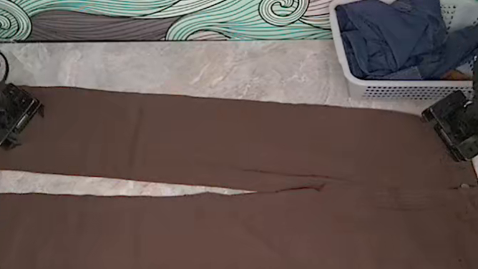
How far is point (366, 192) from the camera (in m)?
0.97
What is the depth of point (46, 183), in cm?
101.1
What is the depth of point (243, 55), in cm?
123.2
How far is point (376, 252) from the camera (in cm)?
90.1
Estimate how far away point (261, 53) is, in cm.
124.2
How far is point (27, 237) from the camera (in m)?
0.92
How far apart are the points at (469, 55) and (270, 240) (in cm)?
63.2
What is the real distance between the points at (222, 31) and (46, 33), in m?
0.44
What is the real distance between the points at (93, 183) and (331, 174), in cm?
46.1
